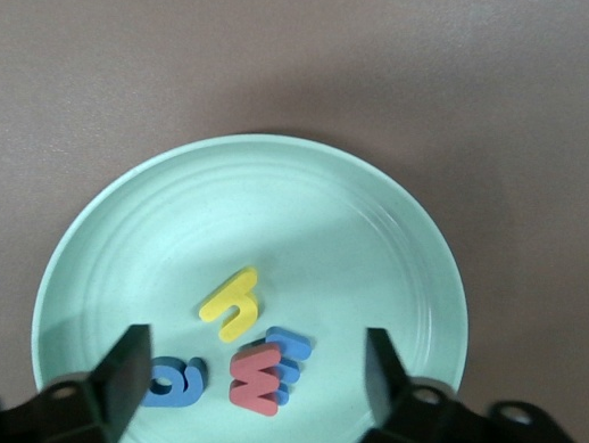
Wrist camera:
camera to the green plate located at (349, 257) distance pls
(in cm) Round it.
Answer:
22 cm
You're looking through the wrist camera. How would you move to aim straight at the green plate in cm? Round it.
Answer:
Right: 4 cm; up: 2 cm
